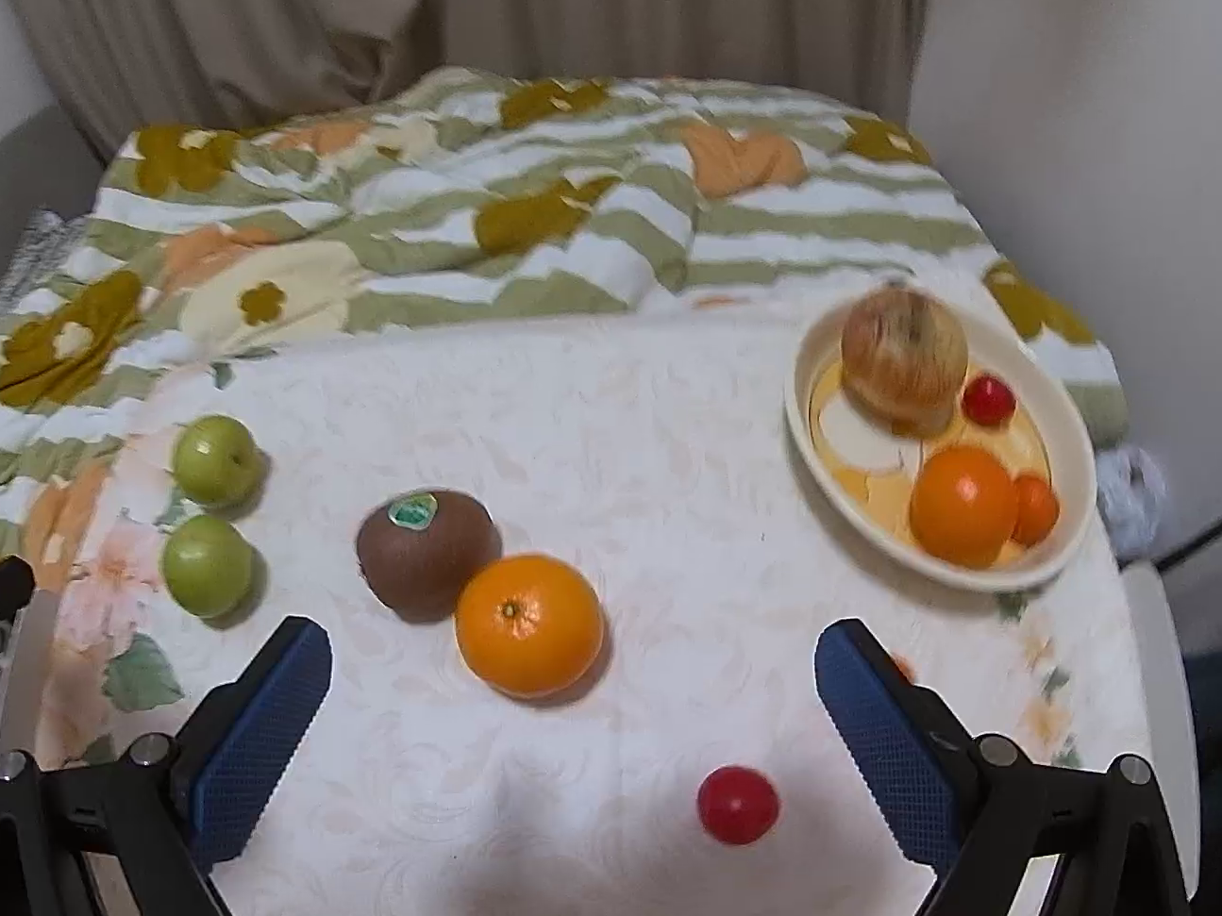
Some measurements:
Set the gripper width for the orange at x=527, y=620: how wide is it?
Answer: around 5.7 centimetres
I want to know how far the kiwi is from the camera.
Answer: around 23.8 centimetres
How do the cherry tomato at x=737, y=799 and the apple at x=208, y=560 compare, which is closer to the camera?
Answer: the cherry tomato
